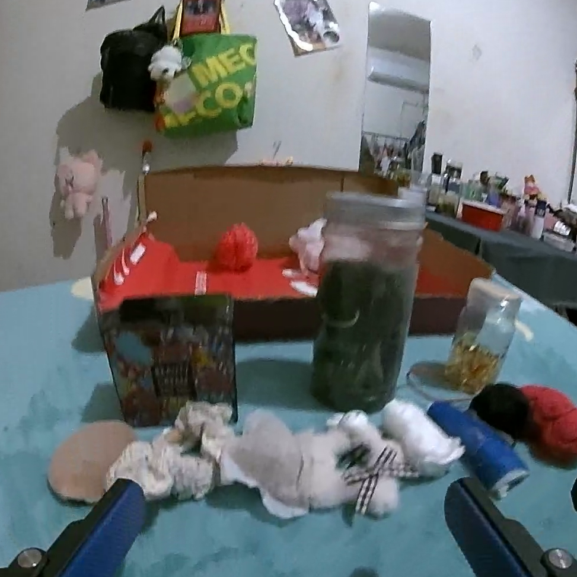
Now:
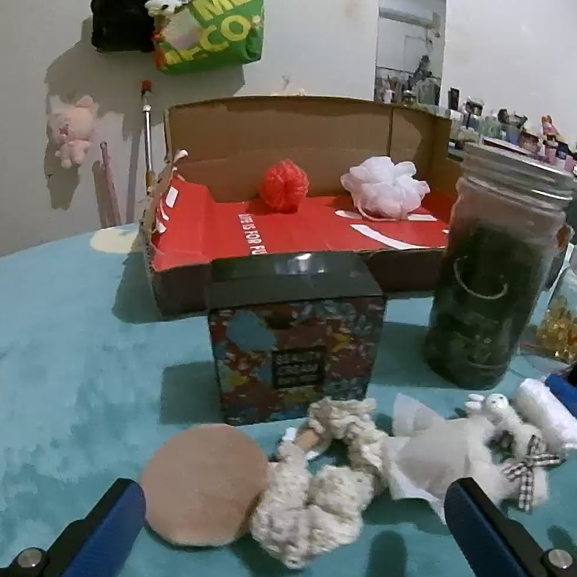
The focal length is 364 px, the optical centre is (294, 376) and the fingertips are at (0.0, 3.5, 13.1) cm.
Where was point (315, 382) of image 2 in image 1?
[189, 394]
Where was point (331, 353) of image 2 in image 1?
[197, 369]
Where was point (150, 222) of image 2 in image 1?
[104, 272]
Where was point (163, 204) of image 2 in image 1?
[126, 259]
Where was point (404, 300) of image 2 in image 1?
[309, 343]
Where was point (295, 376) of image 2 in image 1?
[171, 386]
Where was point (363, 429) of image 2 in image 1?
[212, 427]
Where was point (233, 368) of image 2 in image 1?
[125, 377]
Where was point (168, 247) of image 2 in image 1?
[119, 294]
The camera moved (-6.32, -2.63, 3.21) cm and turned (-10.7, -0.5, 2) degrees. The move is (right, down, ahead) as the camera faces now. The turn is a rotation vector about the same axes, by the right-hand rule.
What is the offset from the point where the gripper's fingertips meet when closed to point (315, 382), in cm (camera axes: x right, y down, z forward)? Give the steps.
Same point in image 1: (189, 394)
Lens distortion: small
With the camera's turn undone = (189, 394) rotated by (10.7, 0.5, -2) degrees = (191, 329)
Parallax in x = 191 - 315 = -124 px
Pixels from centre = 191 - 294 = -103 px
Depth = (focal length * move right - pixels from centre * move ahead) / parallax = (364 * (-6.32) - (-103) * 3.21) / (-124) = (-2300.48 - (-330.63)) / (-124) = -1969.85 / (-124) = 15.9 cm
Right of the camera = (x - centre x) * depth / focal length = (315 - 294) * 15.9 / 364 = 0.9 cm
Down from the camera = (y - centre y) * depth / focal length = (382 - 376) * 15.9 / 364 = 0.3 cm
From the fingertips = (right, down, depth) - fingertips = (0.9, 0.3, 15.9) - (0.0, 3.5, 13.1) = (0.9, -3.2, 2.8) cm
Is that point where the fingertips would close? no
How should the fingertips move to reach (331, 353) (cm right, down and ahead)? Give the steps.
Same point in image 1: (197, 369)
Lens distortion: small
With the camera's turn undone = (197, 369) rotated by (10.7, 0.5, -2) degrees = (197, 303)
Parallax in x = 197 - 331 = -134 px
Pixels from centre = 197 - 294 = -97 px
Depth = (focal length * move right - pixels from centre * move ahead) / parallax = (364 * (-6.32) - (-97) * 3.21) / (-134) = (-2300.48 - (-311.37)) / (-134) = -1989.11 / (-134) = 14.8 cm
Right of the camera = (x - centre x) * depth / focal length = (331 - 294) * 14.8 / 364 = 1.5 cm
Down from the camera = (y - centre y) * depth / focal length = (353 - 376) * 14.8 / 364 = -0.9 cm
From the fingertips = (right, down, depth) - fingertips = (1.5, -0.9, 14.8) - (0.0, 3.5, 13.1) = (1.5, -4.4, 1.7) cm
Is that point where the fingertips would close? no
